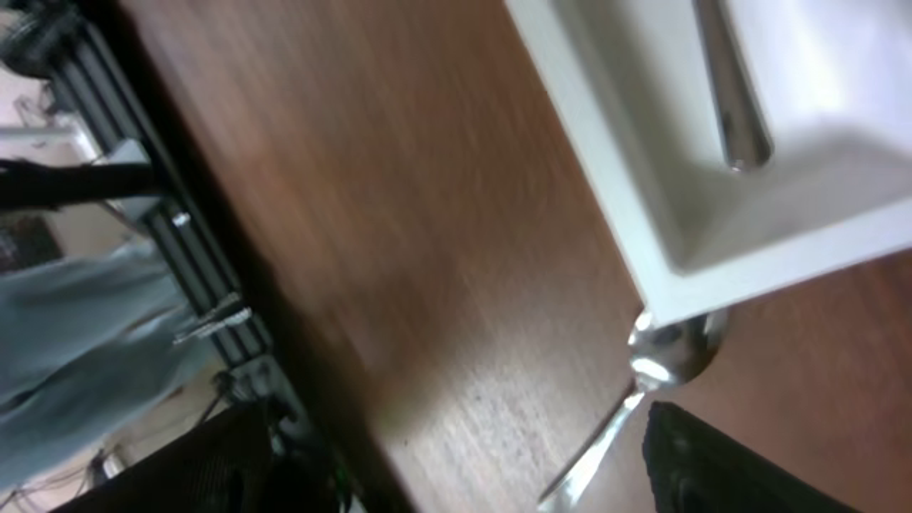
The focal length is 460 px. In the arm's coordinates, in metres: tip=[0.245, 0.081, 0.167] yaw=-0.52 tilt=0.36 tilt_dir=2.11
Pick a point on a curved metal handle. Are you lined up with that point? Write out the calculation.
Curved metal handle: at (562, 489)
Where the gripper would land: (554, 242)
Gap right in the image ~ 0.015 m
Gap up in the image ~ -0.162 m
Image right, in the arm's axes = (cos(yaw), sin(yaw)) = (cos(-0.52), sin(-0.52)) = (0.868, -0.497)
Image up, in the arm's axes = (-sin(yaw), cos(yaw)) = (0.497, 0.868)
Move = gap right * image right + gap up * image up = 0.015 * (0.868, -0.497) + (-0.162) * (0.497, 0.868) = (-0.067, -0.148) m
New position = tip + move = (0.245, 0.081) + (-0.067, -0.148) = (0.178, -0.067) m
Distance to move = sqrt((-0.067)**2 + (-0.148)**2) = 0.162 m
Lined up (within 0.02 m)? 0.162 >= 0.02, so no
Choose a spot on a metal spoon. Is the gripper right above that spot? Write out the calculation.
Metal spoon: at (673, 349)
Where the gripper would land: (554, 242)
Gap right in the image ~ 0.066 m
Gap up in the image ~ -0.053 m
Image right, in the arm's axes = (cos(yaw), sin(yaw)) = (cos(-0.52), sin(-0.52)) = (0.868, -0.497)
Image up, in the arm's axes = (-sin(yaw), cos(yaw)) = (0.497, 0.868)
Move = gap right * image right + gap up * image up = 0.066 * (0.868, -0.497) + (-0.053) * (0.497, 0.868) = (0.031, -0.079) m
New position = tip + move = (0.245, 0.081) + (0.031, -0.079) = (0.276, 0.002) m
Distance to move = sqrt(0.031**2 + (-0.079)**2) = 0.085 m
Lined up (within 0.02 m)? 0.085 >= 0.02, so no
